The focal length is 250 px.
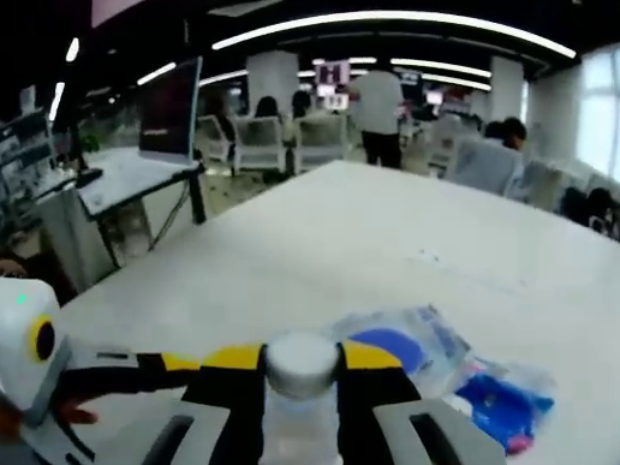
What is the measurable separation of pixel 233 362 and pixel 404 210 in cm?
63.9

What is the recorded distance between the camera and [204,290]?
381 mm

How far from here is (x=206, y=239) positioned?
519mm

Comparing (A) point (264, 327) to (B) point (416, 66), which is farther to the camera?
(B) point (416, 66)

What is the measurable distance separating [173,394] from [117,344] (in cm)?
13.0

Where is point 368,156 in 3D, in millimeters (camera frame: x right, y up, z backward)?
(685, 880, -2831)

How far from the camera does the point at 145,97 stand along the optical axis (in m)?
0.58

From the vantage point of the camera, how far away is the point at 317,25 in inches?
151.75

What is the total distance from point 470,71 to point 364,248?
6.17 meters

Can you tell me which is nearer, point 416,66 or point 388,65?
point 388,65

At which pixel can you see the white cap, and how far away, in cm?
(300, 363), 8.9 cm

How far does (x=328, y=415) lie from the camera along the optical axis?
211mm

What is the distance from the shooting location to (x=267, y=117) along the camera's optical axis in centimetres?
203.2

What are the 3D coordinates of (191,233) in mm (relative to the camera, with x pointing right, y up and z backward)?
(-270, -3, -539)

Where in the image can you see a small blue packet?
(502,401)

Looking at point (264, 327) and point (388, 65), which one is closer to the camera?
point (264, 327)

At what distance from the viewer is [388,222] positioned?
586 mm

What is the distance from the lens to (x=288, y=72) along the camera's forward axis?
458.7cm

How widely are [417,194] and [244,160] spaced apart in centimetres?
193.7
